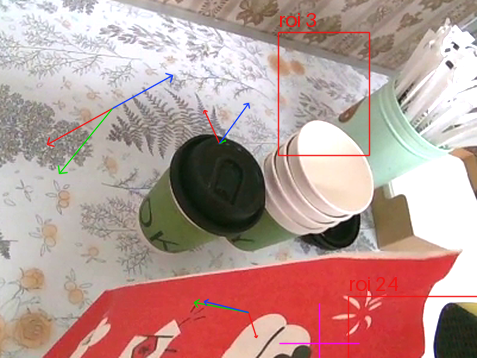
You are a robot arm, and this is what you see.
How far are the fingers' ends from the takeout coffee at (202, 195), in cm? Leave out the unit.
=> 26.1
